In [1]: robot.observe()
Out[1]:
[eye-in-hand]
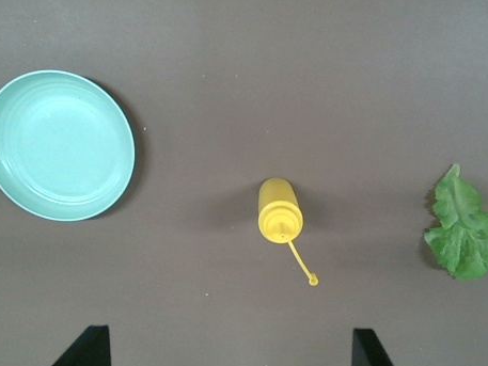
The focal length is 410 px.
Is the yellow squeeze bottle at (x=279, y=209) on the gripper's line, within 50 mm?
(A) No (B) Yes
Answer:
(B)
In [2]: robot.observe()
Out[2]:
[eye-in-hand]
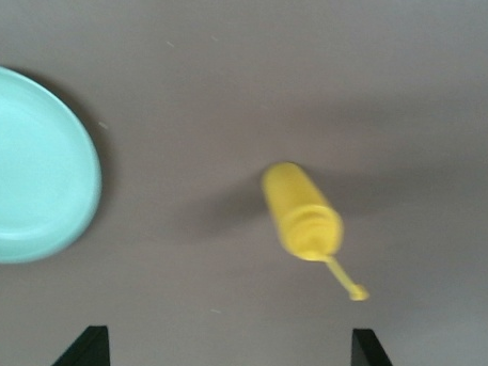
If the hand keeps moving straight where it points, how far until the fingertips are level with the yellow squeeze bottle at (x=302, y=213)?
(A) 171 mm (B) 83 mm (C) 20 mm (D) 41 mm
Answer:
(A)
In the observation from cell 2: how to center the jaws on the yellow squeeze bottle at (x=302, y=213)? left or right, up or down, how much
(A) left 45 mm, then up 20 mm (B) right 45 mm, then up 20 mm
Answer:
(B)
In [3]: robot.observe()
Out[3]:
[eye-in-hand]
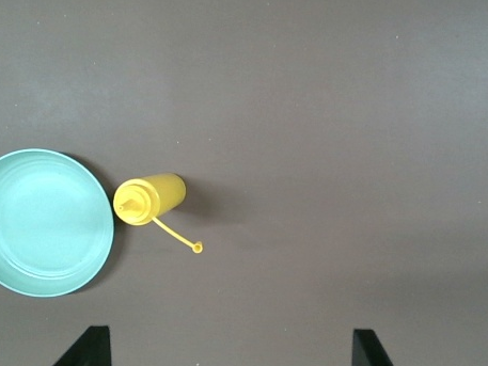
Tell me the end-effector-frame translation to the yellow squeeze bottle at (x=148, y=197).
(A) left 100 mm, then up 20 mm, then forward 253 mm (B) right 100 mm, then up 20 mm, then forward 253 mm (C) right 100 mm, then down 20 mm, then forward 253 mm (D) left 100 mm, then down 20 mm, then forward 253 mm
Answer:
(A)
